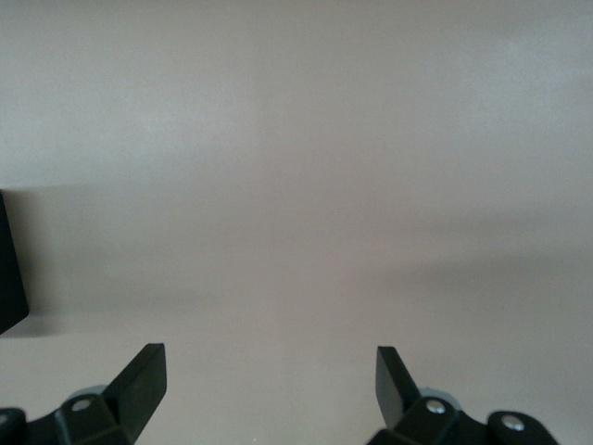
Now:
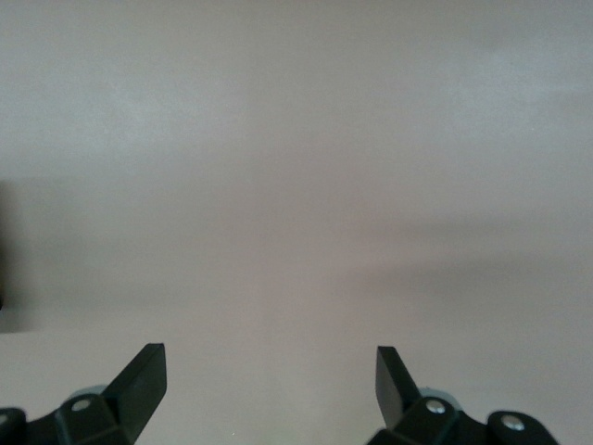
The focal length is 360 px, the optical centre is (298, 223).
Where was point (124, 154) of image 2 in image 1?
[137, 163]
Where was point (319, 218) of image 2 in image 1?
[330, 219]
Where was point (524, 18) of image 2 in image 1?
[541, 0]
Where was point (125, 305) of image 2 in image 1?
[143, 311]
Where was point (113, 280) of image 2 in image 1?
[131, 287]
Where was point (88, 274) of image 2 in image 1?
[107, 282]
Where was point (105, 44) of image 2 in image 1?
[115, 58]
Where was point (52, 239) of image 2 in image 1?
[72, 248]
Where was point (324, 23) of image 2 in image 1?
[328, 22]
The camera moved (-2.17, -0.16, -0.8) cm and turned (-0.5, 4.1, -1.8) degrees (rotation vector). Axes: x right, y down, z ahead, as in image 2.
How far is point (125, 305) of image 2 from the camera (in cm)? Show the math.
Match in image 1: (143, 311)
Lens distortion: small
Without the rotation = (143, 311) rotated by (0.5, -4.1, 1.8) degrees = (109, 305)
Disparity in x = 109 - 125 = -16 px
Pixels from centre = 109 - 298 = -189 px
Depth = (focal length * move right - pixels from centre * move ahead) / disparity = (360 * (-2.17) - (-189) * (-0.8)) / (-16) = (-781.2 - 151.2) / (-16) = -932.4 / (-16) = 58.3 cm
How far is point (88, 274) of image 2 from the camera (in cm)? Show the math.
Match in image 1: (107, 282)
Lens distortion: small
Without the rotation = (107, 282) rotated by (0.5, -4.1, 1.8) degrees = (71, 275)
Disparity in x = 71 - 88 = -17 px
Pixels from centre = 71 - 298 = -227 px
Depth = (focal length * move right - pixels from centre * move ahead) / disparity = (360 * (-2.17) - (-227) * (-0.8)) / (-17) = (-781.2 - 181.6) / (-17) = -962.8 / (-17) = 56.6 cm
